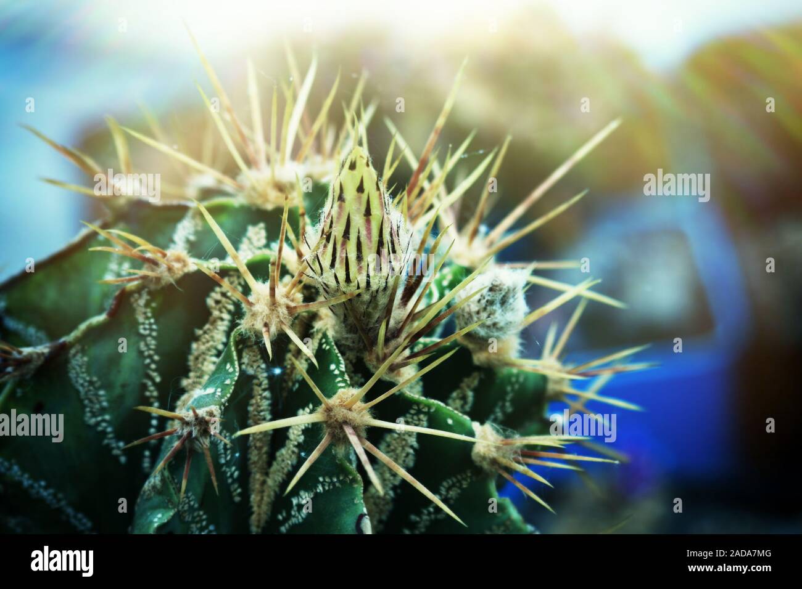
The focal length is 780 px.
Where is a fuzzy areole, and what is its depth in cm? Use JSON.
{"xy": [269, 310], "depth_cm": 12.1}
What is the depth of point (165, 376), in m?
0.138
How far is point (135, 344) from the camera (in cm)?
13.6
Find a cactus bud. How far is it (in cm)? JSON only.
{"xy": [360, 243], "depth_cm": 11.2}
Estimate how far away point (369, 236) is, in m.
0.111
